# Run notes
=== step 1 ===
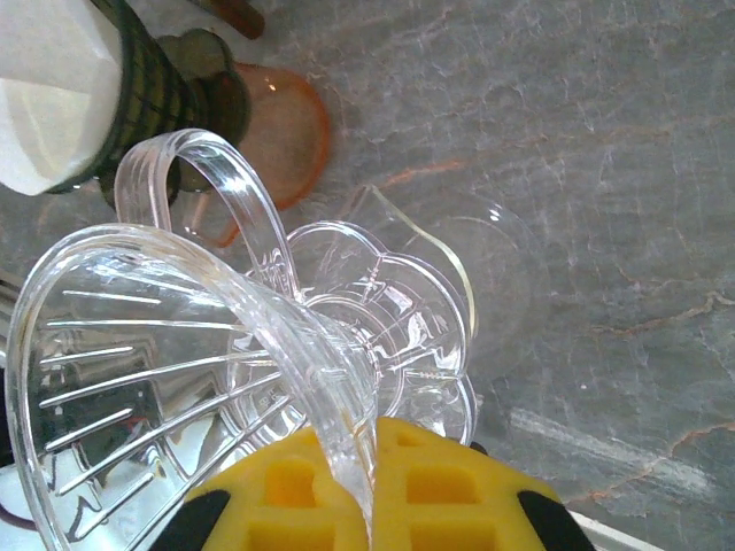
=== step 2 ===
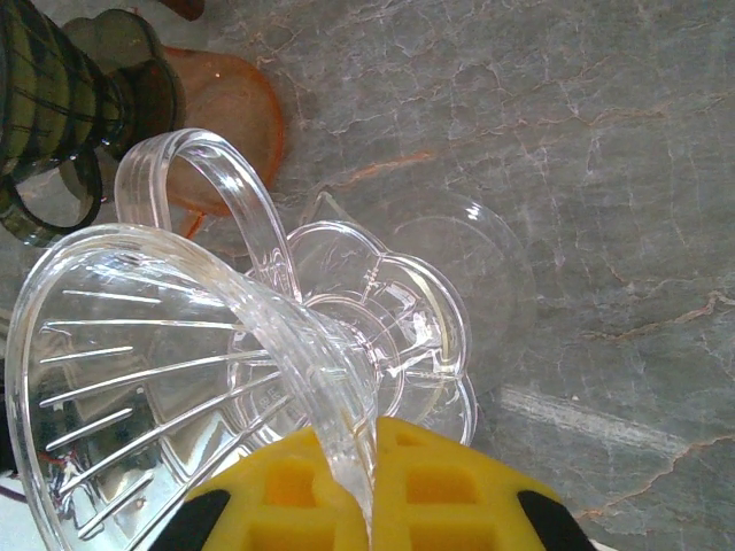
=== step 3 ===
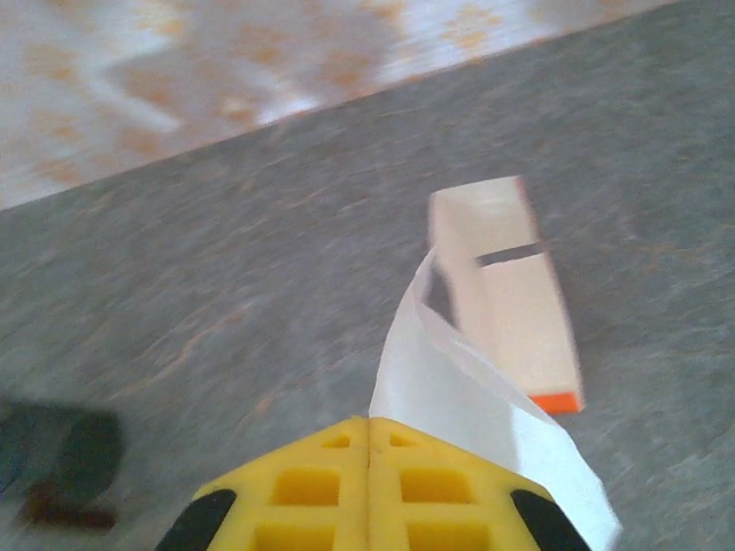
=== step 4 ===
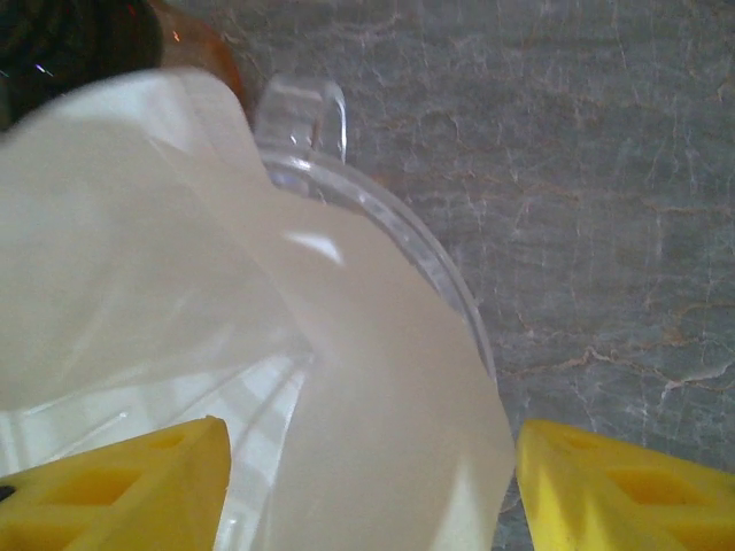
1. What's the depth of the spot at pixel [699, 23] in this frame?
24.6 centimeters
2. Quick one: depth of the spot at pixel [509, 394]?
26.2 centimeters
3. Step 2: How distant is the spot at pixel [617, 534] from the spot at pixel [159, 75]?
32.7 centimeters
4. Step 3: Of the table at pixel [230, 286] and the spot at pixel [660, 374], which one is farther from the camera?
the table at pixel [230, 286]
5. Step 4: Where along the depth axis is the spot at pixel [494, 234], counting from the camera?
26.1 centimeters
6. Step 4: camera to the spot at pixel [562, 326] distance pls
25.8 centimeters
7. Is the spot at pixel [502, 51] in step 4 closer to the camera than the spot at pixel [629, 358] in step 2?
no
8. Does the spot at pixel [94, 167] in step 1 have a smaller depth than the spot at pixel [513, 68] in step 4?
yes
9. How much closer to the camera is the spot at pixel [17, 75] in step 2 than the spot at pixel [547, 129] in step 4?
11.0 centimeters
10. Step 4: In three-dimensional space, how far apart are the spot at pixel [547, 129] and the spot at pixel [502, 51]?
5.2 centimeters
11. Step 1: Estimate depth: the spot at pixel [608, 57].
24.3 centimeters
